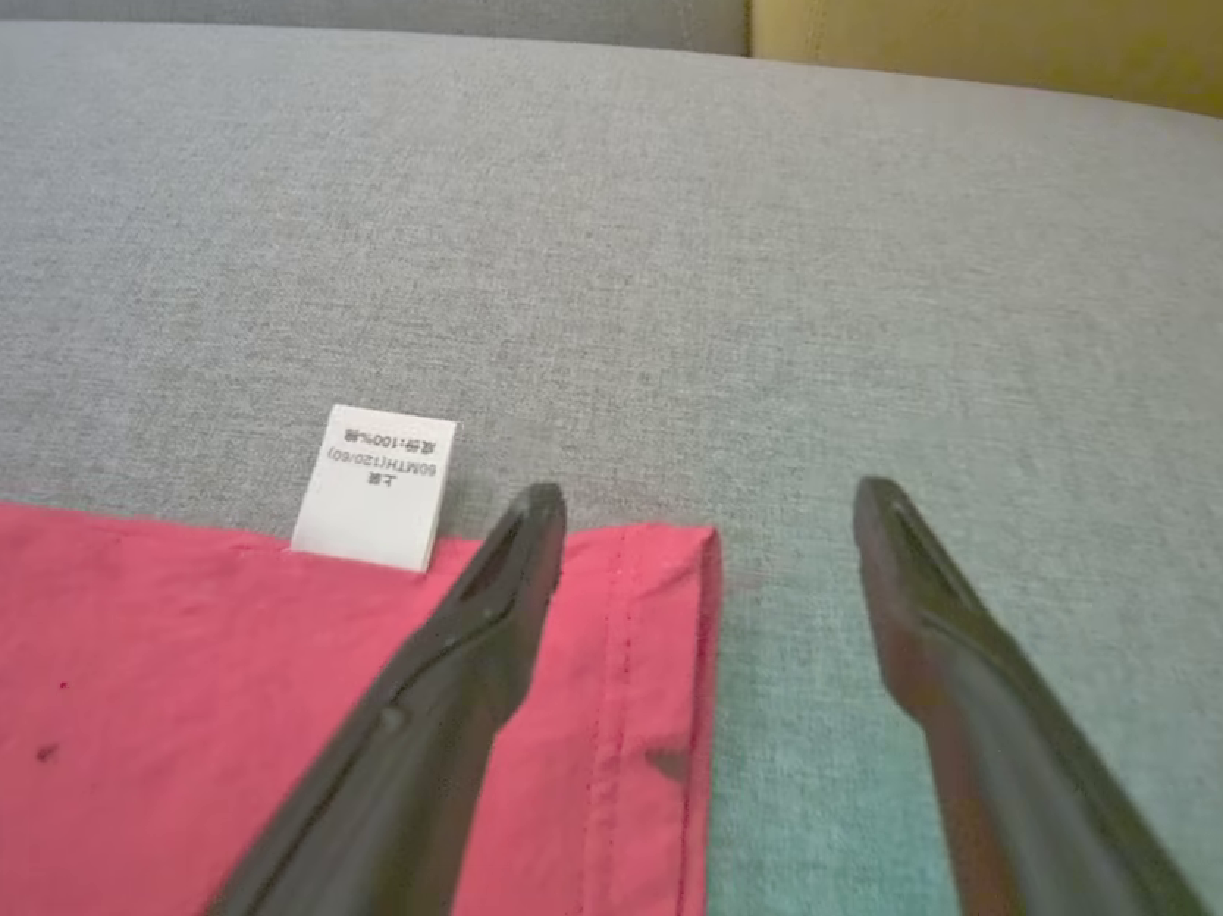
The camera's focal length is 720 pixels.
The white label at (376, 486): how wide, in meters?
About 0.03 metres across.

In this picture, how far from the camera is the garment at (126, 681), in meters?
Roughly 0.13 metres.

